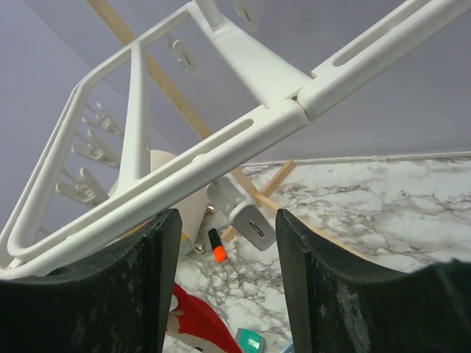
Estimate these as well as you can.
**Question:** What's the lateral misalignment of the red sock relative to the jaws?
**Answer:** Left by 1 inch.

